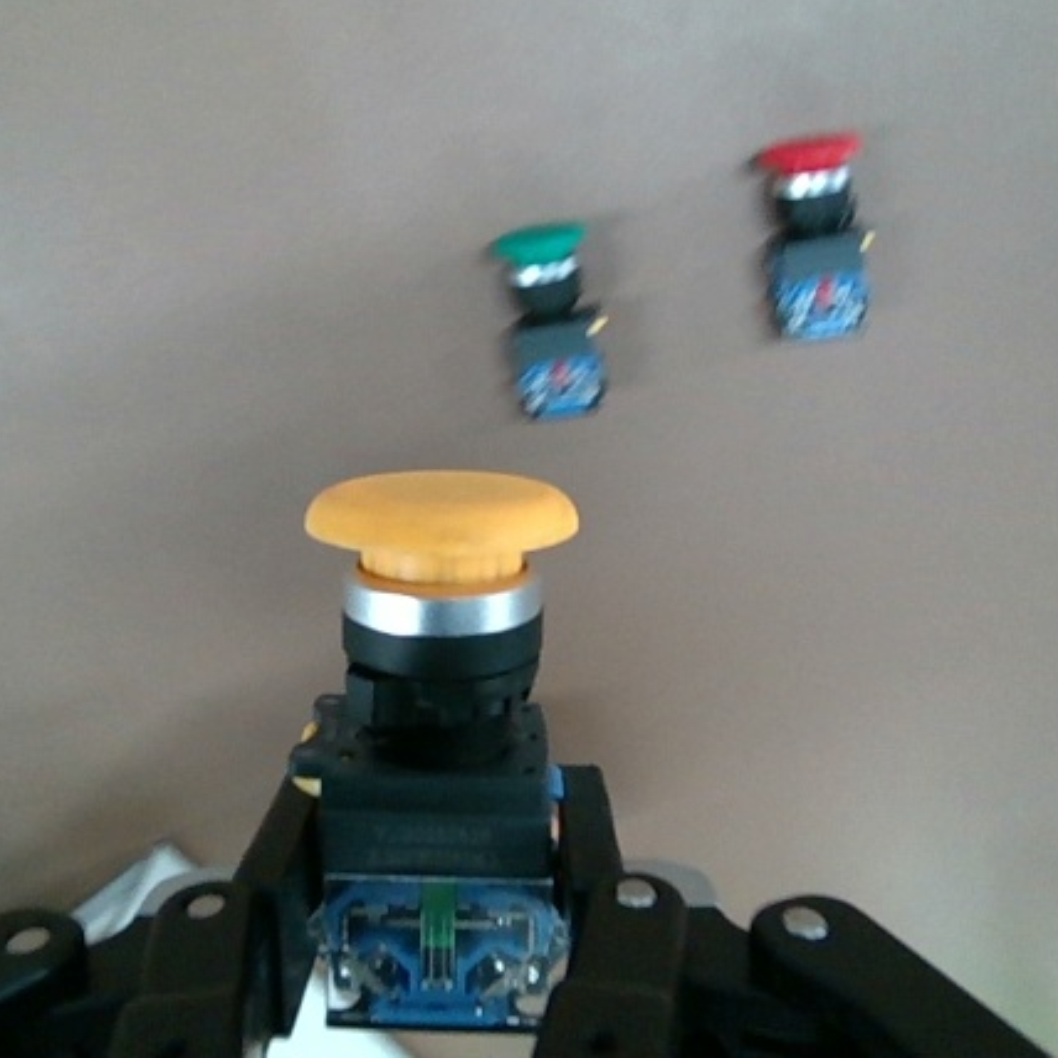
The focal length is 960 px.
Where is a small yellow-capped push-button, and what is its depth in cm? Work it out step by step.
Location: (436, 525)
Edges: (307, 527), (577, 527)
Span in pixels = 577 − 307 = 270 px
Actual span ≈ 4.0 cm
Depth = focal length × actual span ÷ span in pixels = 960 × 4.0 ÷ 270 = 14.2 cm
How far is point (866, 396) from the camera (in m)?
0.427
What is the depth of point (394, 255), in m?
0.419
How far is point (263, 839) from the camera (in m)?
0.135
